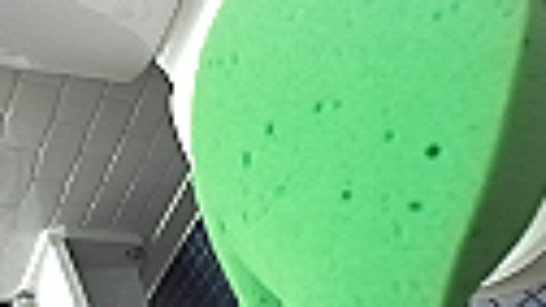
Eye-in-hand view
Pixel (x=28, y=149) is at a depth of 81.4 centimetres.
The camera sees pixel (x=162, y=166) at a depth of 107.3 centimetres.
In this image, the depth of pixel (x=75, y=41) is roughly 56.4 centimetres.
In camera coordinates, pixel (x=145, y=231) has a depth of 119.6 centimetres.
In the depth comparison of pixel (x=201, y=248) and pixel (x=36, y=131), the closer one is pixel (x=36, y=131).
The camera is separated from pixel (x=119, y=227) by 111.5 centimetres.
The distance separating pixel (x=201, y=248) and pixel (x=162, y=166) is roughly 31.6 centimetres.
